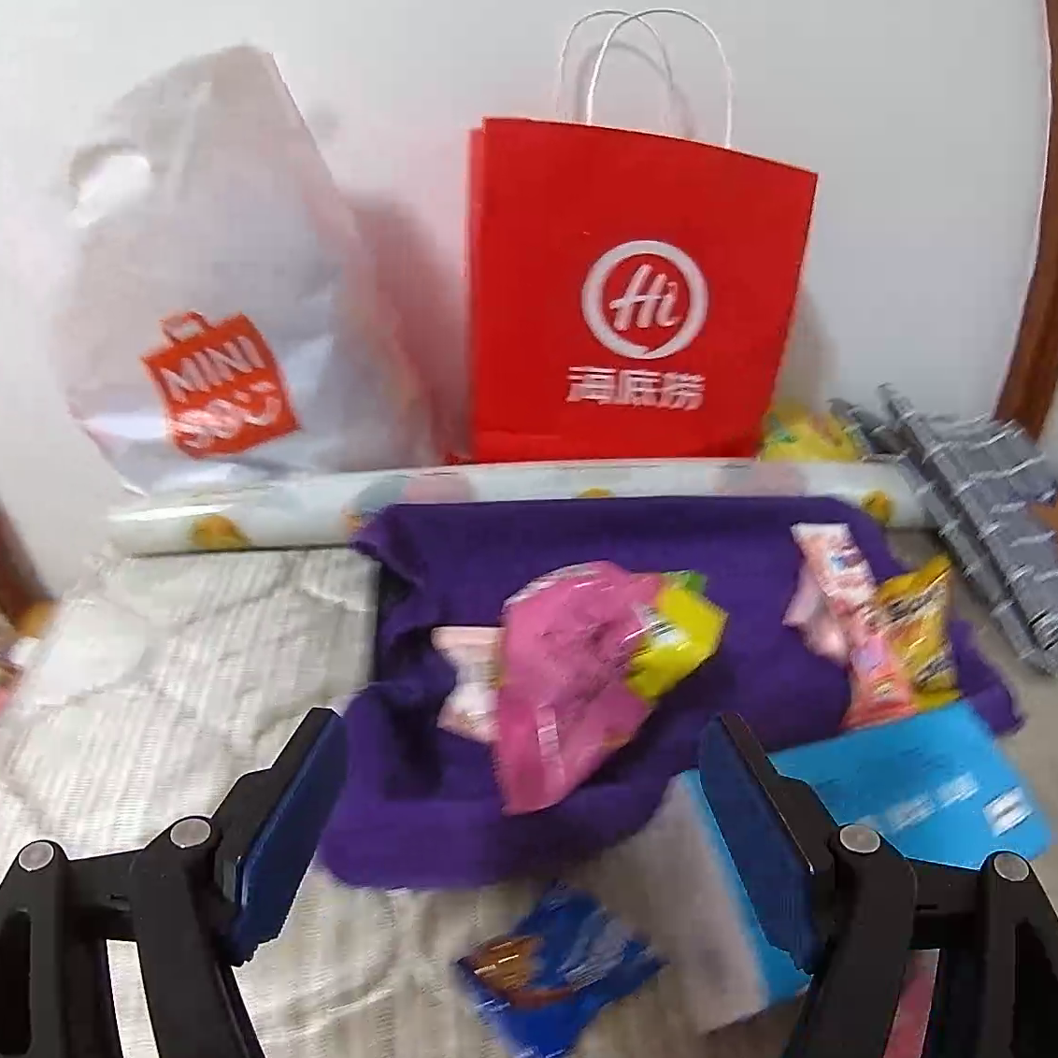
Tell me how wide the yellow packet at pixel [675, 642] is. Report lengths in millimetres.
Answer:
It's about 25mm across.
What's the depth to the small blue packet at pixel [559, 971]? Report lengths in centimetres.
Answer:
15.9cm or so.
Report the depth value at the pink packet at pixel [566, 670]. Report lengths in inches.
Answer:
Close to 8.1in.
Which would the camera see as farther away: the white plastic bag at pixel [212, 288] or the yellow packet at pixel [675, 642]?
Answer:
the white plastic bag
